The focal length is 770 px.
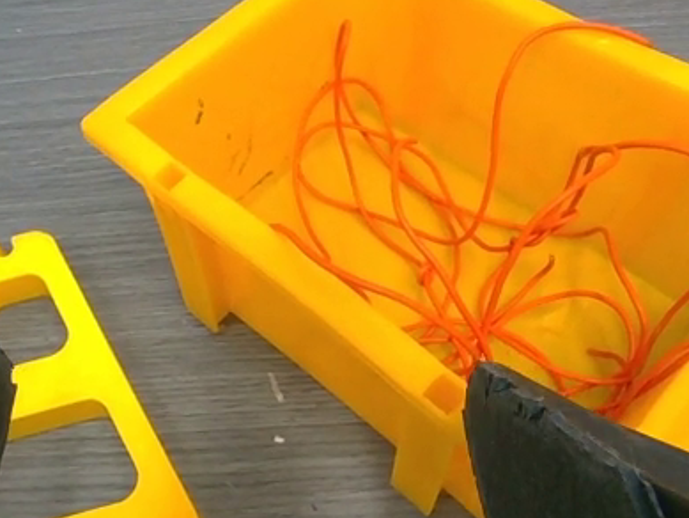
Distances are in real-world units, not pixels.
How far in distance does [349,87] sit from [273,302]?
97 millimetres

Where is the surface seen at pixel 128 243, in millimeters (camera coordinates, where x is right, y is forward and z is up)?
(-80, 276, 6)

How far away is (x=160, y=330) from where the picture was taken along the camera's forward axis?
0.26 meters

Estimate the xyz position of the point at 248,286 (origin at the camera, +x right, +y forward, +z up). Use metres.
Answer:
(-0.029, 0.224, -0.008)

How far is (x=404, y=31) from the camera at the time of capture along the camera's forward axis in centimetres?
26.0

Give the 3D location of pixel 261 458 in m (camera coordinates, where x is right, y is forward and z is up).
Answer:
(-0.026, 0.233, -0.061)

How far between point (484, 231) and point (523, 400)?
6.15 inches

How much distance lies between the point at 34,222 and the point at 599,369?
0.21m

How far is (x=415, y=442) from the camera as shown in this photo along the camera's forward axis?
7.45 inches

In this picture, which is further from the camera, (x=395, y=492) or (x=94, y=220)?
(x=94, y=220)

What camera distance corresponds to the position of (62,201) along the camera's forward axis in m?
0.29

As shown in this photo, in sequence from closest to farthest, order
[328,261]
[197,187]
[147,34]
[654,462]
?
[654,462]
[197,187]
[328,261]
[147,34]

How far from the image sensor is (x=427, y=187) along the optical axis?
286mm

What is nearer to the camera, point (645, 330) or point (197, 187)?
point (197, 187)

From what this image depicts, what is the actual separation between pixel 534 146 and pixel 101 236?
15.5 centimetres

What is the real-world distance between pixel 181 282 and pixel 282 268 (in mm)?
75

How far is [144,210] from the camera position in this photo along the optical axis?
0.936 feet

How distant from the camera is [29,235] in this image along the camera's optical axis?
10.21 inches

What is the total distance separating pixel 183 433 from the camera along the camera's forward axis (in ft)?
0.78

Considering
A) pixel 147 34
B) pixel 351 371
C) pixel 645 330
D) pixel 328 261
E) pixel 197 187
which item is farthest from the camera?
pixel 147 34

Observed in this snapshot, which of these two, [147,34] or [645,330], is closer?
[645,330]

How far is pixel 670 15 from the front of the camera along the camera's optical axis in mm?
338

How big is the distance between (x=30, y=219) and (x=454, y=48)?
0.544 feet
